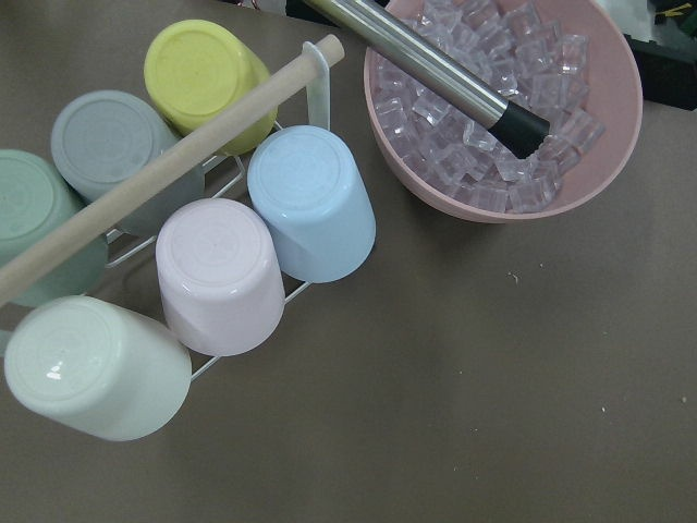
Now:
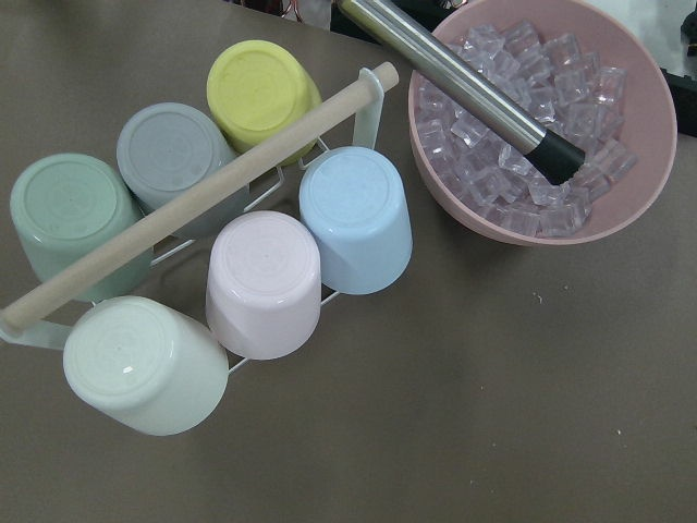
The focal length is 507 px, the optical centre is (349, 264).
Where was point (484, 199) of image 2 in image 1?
[450, 178]
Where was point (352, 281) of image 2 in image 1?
[312, 268]
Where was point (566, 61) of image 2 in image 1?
[527, 31]
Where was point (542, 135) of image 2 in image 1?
[504, 107]
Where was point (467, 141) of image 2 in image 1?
[430, 119]
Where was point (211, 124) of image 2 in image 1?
[150, 110]
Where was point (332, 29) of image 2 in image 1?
[289, 14]
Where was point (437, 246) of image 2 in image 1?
[407, 230]
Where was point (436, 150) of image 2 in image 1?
[397, 130]
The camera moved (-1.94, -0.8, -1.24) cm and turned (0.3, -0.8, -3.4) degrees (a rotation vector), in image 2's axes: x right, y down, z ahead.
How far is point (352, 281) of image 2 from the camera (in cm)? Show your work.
In image 1: (312, 268)
Lens distortion: small
Corrected for the turn = (312, 268) rotated by (-0.3, 0.8, 3.4) degrees = (319, 269)
Disparity in x = 319 − 352 = -33 px
Pixels from centre = 319 − 349 = -30 px
Depth = (focal length × move right − pixels from centre × move ahead) / disparity = (507 × (-1.94) − (-30) × (-1.24)) / (-33) = (-983.58 − 37.2) / (-33) = -1020.78 / (-33) = 30.9 cm
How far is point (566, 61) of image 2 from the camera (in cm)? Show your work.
In image 1: (527, 31)
Lens distortion: small
Corrected for the turn = (527, 31) rotated by (-0.3, 0.8, 3.4) degrees = (548, 44)
Disparity in x = 548 − 566 = -18 px
Pixels from centre = 548 − 349 = 199 px
Depth = (focal length × move right − pixels from centre × move ahead) / disparity = (507 × (-1.94) − 199 × (-1.24)) / (-18) = (-983.58 − (-246.76)) / (-18) = -736.82 / (-18) = 40.9 cm
